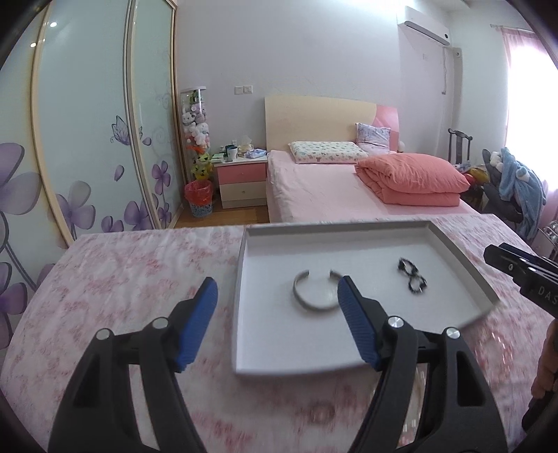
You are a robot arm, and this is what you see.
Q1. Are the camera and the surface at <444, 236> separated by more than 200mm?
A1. Yes

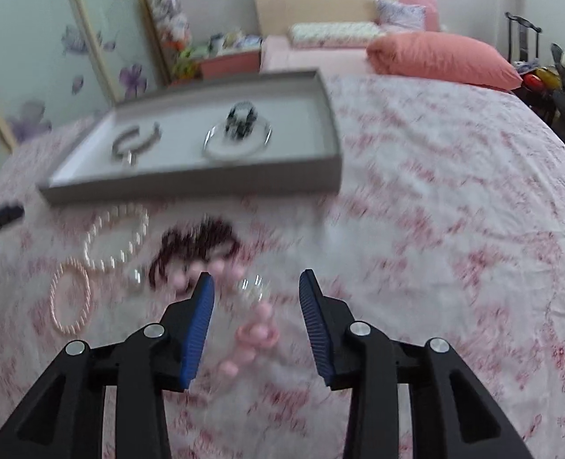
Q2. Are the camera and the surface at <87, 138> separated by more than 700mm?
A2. No

